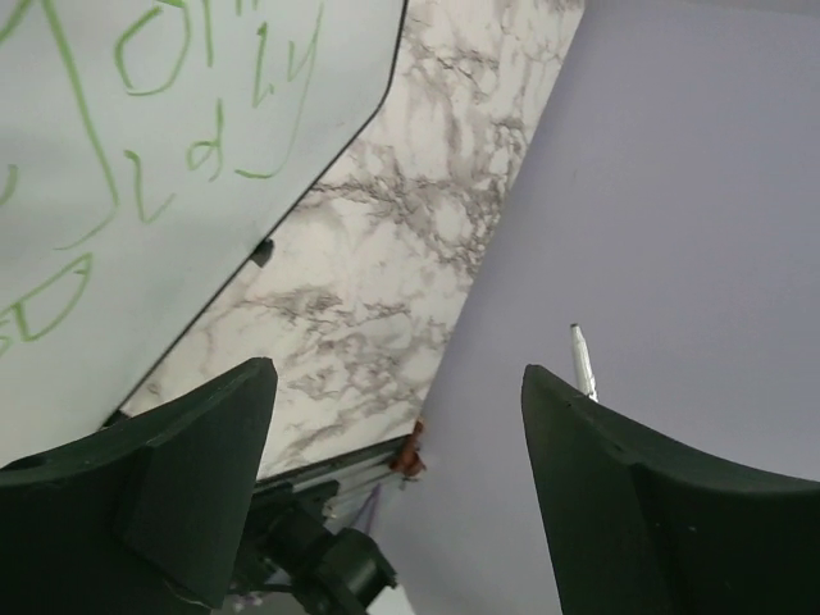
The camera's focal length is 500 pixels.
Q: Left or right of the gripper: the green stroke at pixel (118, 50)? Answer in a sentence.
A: To line up with the green stroke at pixel (118, 50), the gripper must shift left.
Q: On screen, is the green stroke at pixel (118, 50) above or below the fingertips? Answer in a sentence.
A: In the photo, the green stroke at pixel (118, 50) is above the fingertips.
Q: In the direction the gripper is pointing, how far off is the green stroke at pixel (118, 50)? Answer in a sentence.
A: The axial distance from the jaws to the green stroke at pixel (118, 50) is 81 mm.
